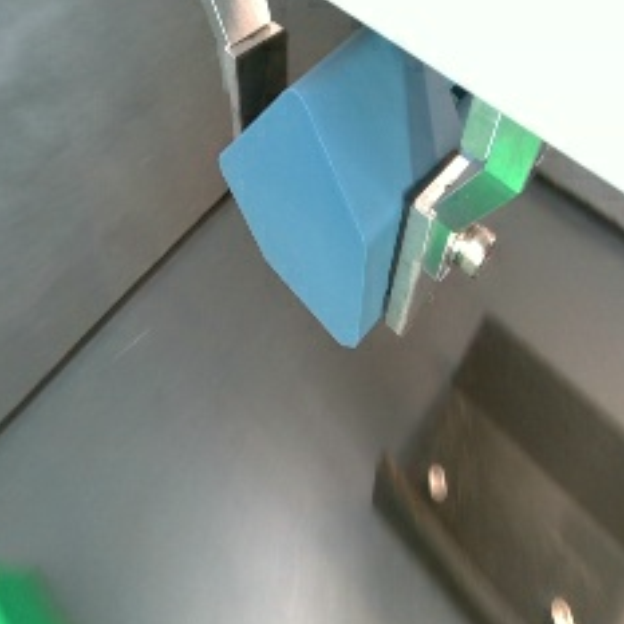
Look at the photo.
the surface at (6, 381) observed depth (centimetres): 28.2
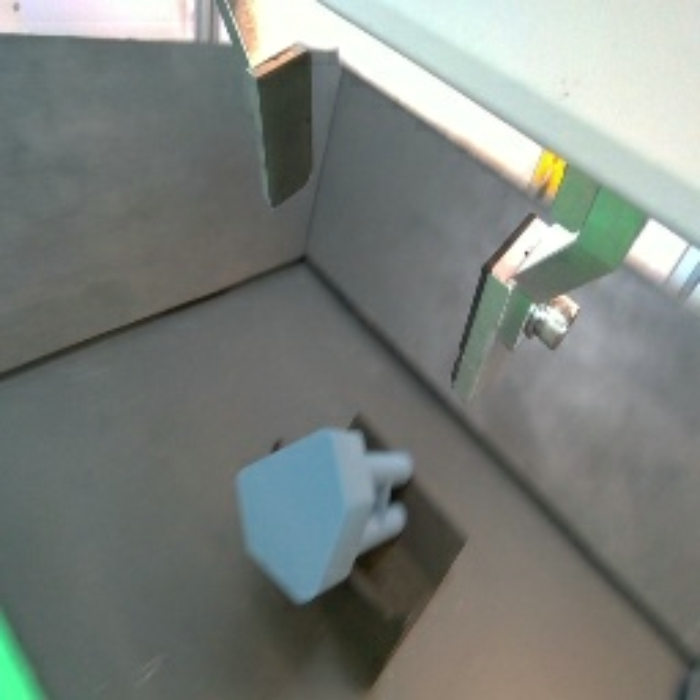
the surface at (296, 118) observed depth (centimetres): 15.7
